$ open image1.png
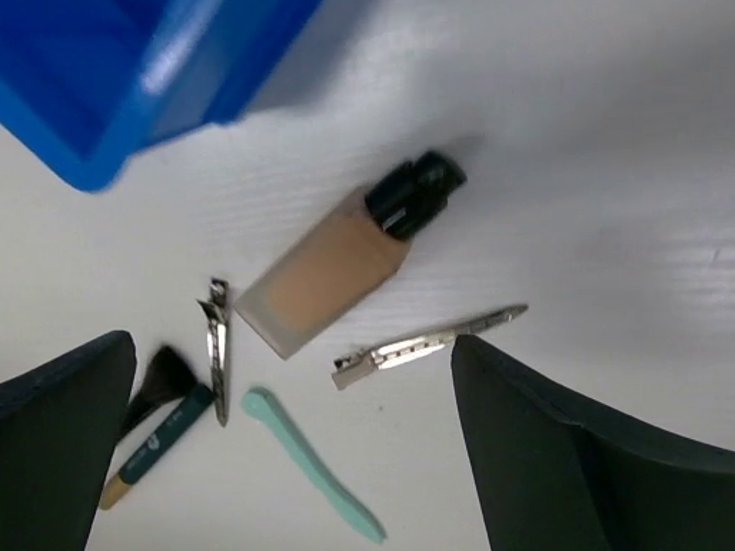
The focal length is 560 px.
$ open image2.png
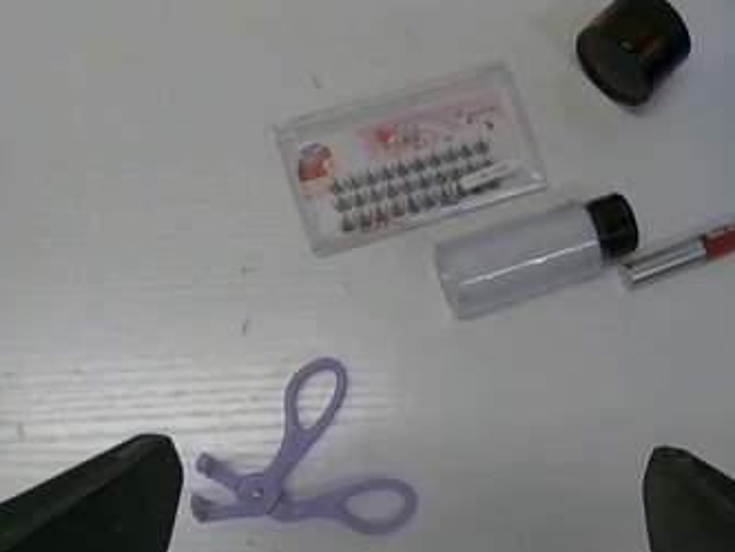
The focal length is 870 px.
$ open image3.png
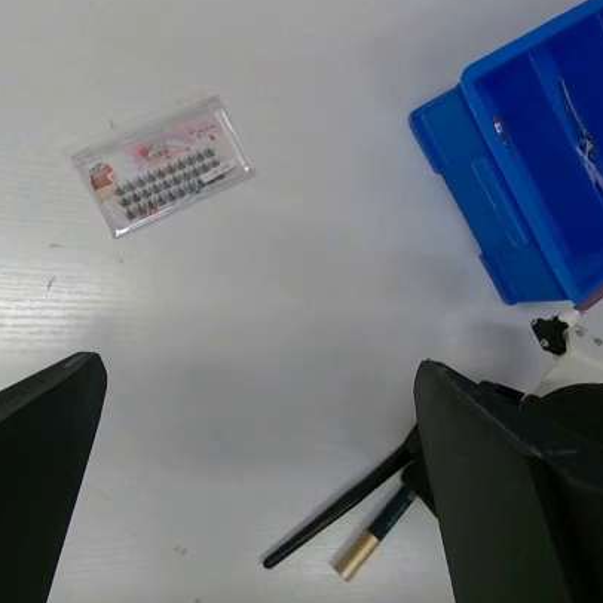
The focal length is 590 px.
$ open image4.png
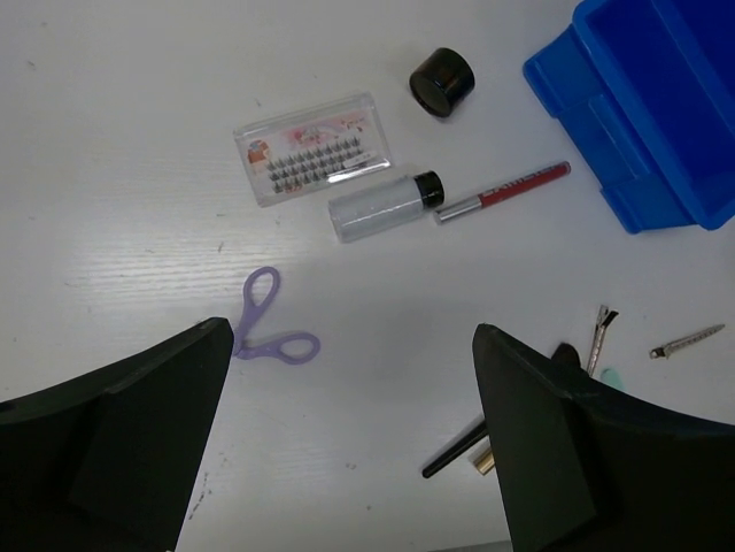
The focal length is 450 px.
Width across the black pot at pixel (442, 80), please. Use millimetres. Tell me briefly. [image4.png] The estimated width of the black pot at pixel (442, 80) is 50 mm.
